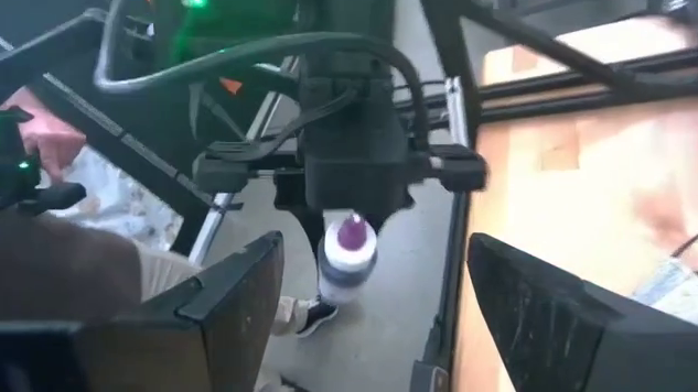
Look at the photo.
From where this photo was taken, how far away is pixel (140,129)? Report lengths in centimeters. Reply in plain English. Roughly 201.9 centimeters.
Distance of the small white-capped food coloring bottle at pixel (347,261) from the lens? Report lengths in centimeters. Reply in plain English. Close to 20.0 centimeters.
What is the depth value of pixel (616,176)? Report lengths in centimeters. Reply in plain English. I'd say 46.9 centimeters.
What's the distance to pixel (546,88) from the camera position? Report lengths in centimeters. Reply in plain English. Approximately 57.8 centimeters.
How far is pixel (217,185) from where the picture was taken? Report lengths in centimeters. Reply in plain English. Around 20.9 centimeters.
